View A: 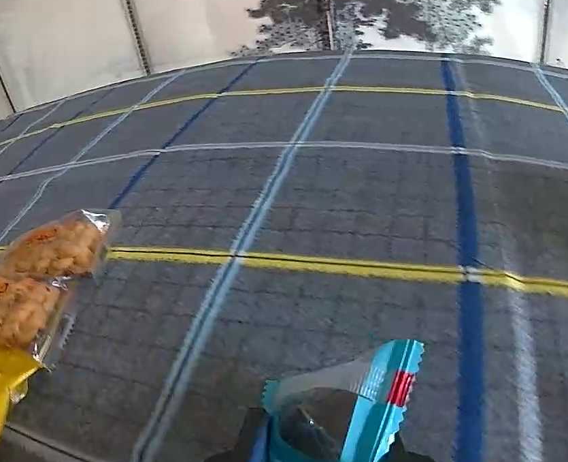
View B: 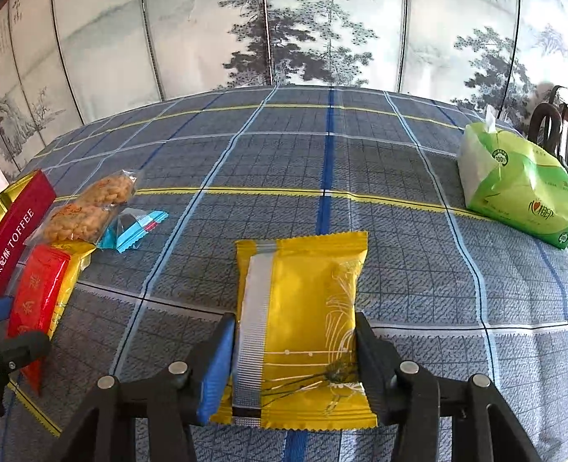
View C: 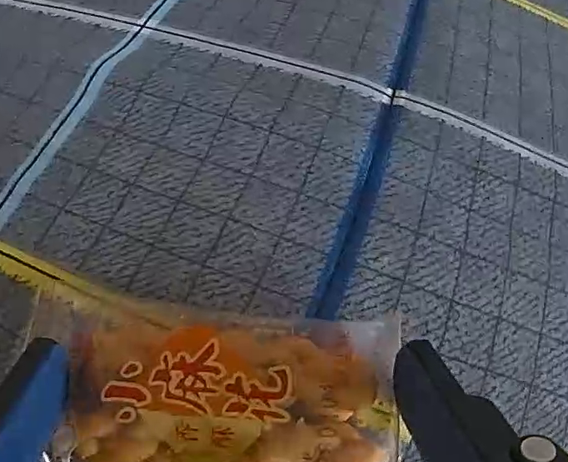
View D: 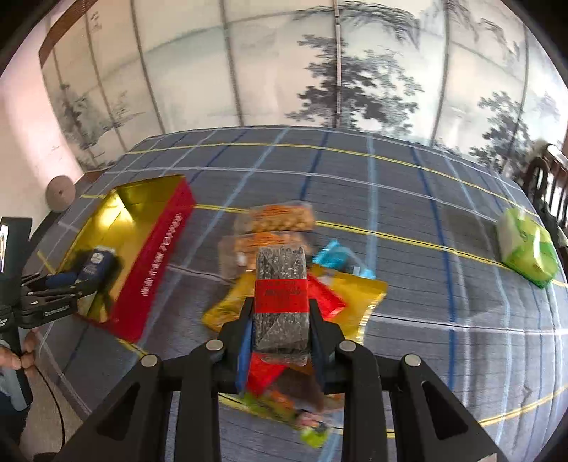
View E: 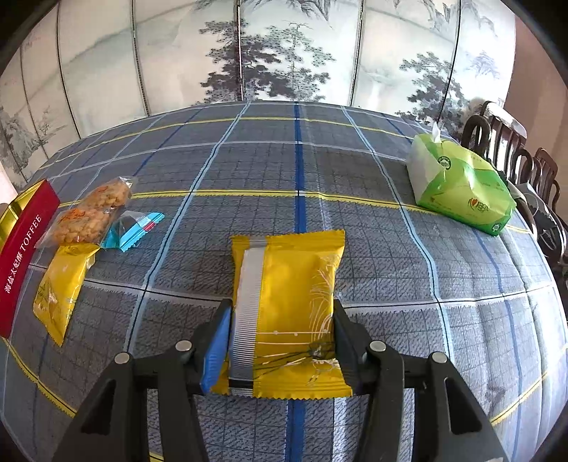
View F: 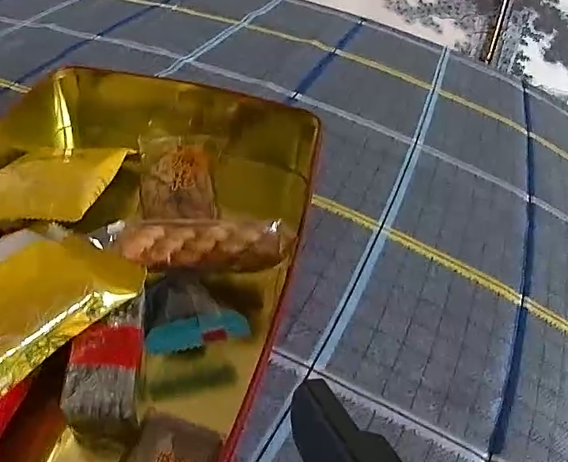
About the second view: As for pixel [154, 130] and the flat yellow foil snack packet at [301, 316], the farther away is pixel [154, 130].
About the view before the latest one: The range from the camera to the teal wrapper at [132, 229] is 0.137 m.
